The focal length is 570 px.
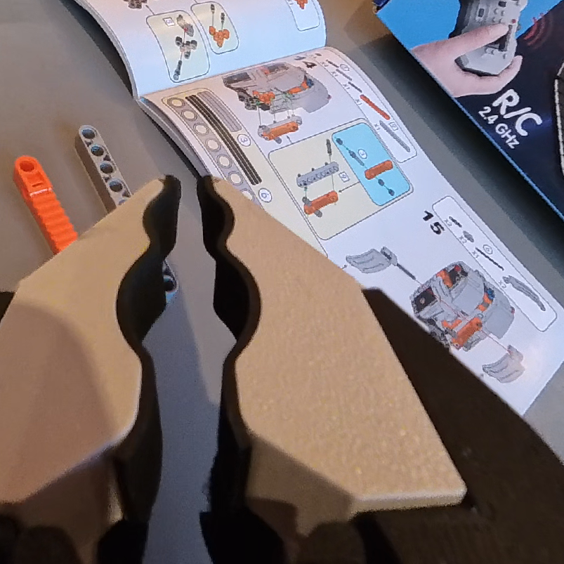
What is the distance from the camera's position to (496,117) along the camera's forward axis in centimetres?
28.0

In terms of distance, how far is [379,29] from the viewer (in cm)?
33.5

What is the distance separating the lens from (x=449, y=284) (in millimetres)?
253

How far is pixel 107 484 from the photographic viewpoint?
6.9cm
